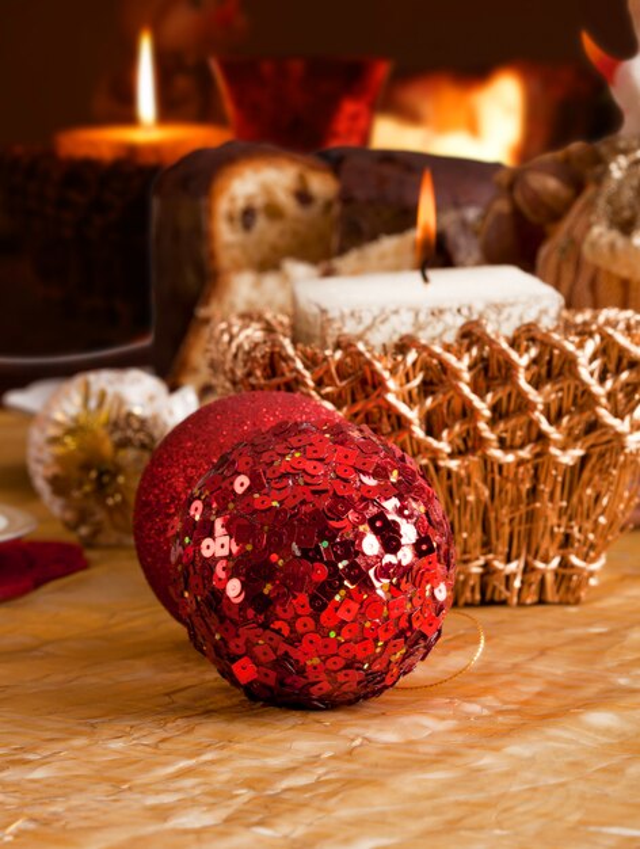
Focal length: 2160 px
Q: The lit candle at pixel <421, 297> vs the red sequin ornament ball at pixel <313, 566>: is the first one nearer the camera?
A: no
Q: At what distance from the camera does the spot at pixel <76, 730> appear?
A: approx. 25.5 in
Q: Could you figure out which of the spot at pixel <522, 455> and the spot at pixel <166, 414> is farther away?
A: the spot at pixel <166, 414>
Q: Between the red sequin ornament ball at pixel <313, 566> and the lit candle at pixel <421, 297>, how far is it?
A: approx. 5.8 in
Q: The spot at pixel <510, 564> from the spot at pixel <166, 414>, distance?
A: approx. 6.9 in
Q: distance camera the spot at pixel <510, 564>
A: approx. 29.3 in
